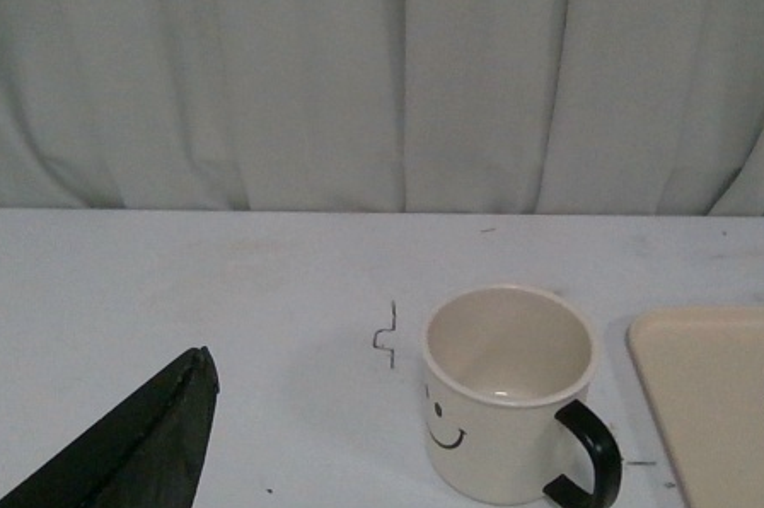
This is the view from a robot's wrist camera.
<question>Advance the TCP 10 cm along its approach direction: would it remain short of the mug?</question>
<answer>Yes.</answer>
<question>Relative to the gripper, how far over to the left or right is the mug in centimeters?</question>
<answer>I'd say 4.8 cm right.</answer>
